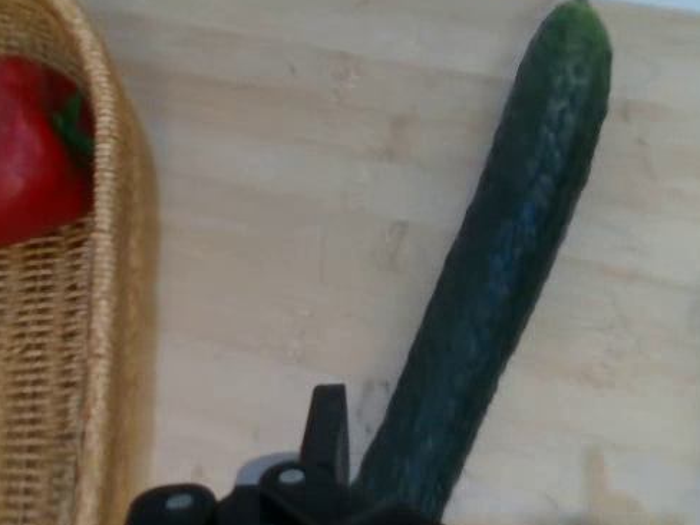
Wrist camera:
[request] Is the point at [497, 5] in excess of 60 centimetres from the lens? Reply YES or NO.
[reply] NO
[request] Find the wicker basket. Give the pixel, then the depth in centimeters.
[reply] [118, 276], 32.2 centimetres
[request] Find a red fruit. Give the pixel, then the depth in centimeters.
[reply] [0, 149], 34.5 centimetres
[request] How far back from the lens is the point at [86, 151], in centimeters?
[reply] Approx. 36.6 centimetres
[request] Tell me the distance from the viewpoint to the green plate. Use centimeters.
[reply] This photo doesn't show any green plate.
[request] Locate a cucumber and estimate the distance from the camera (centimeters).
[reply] [504, 261], 32.3 centimetres
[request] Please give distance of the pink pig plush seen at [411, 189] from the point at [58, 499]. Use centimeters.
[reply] I don't see the pink pig plush anywhere in the frame.
